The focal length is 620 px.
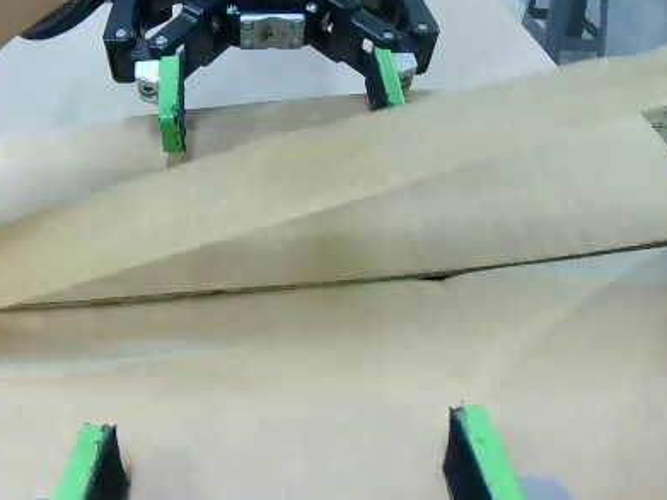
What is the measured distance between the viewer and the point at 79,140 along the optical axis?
27.9 cm

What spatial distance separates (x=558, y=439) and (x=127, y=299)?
0.477 ft

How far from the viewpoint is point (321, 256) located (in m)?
0.22

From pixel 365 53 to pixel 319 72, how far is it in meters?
0.27

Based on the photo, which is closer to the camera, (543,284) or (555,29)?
(543,284)

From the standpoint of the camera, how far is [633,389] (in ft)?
0.52

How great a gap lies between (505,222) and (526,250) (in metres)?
0.02

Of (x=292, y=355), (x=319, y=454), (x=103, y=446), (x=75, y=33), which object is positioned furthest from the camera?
(x=75, y=33)

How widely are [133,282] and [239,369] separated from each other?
2.19 inches

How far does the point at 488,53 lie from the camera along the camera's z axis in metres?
0.56

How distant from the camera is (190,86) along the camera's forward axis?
51.8 cm

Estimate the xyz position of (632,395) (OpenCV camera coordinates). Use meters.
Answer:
(0.085, 0.040, 0.158)

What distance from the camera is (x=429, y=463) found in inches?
5.72

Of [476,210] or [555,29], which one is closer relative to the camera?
[476,210]

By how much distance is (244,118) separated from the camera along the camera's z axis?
29.6 centimetres

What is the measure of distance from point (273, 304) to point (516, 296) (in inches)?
3.27

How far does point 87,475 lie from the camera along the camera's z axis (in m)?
0.11

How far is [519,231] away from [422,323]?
0.06m

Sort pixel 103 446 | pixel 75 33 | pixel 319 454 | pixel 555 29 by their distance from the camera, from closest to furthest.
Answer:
pixel 103 446
pixel 319 454
pixel 75 33
pixel 555 29

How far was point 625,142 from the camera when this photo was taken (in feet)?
0.91

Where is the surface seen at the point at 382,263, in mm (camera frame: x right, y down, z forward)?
(18, 5, 218)

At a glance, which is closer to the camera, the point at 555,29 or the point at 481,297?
the point at 481,297

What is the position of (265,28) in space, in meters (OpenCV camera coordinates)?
(-0.031, -0.106, 0.281)
